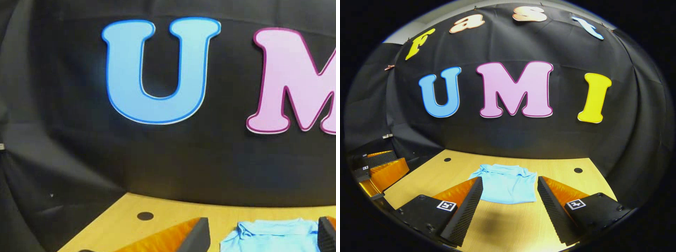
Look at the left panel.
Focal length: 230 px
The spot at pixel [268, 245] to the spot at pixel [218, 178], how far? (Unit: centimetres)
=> 26.9 centimetres
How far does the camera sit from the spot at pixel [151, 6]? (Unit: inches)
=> 21.8 inches
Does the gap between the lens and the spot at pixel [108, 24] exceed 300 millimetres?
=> Yes
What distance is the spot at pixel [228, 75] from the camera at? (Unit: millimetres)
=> 527 millimetres
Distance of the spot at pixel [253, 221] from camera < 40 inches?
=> Yes
